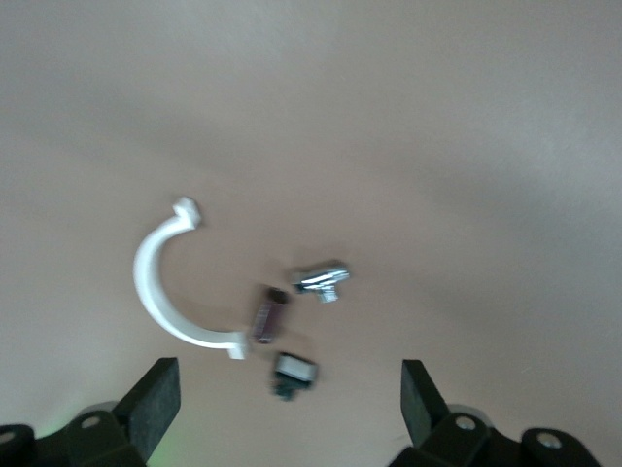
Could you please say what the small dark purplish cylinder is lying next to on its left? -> It is lying next to the lower end of the white curved piece.
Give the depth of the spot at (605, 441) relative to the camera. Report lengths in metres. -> 0.467
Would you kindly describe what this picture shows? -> A slightly blurry view of a few small objects, including a white curved piece, lying on a plain pale surface, with black gripper fingers at the bottom edge.
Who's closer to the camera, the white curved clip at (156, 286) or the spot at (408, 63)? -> spot at (408, 63)
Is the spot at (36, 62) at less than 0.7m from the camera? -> yes
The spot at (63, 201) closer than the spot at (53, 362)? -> yes
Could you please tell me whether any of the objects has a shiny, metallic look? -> Yes, one of the small objects looks shiny and metallic.
